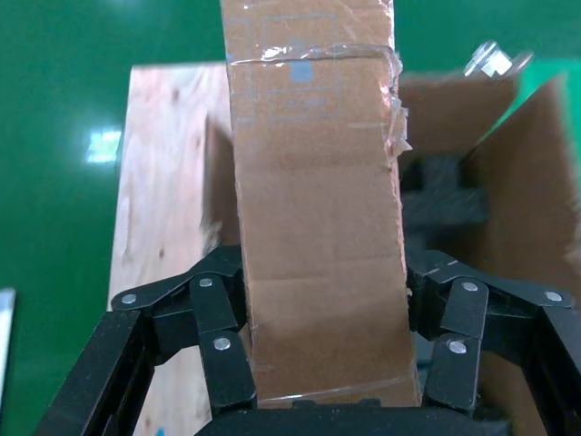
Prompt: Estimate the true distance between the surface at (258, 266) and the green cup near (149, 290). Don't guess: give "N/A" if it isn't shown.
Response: N/A

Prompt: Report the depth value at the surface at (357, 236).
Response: 12.4 centimetres.

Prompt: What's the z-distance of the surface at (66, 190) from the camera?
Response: 55.8 centimetres.

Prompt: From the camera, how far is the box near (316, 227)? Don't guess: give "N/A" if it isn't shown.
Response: 12.3 centimetres.

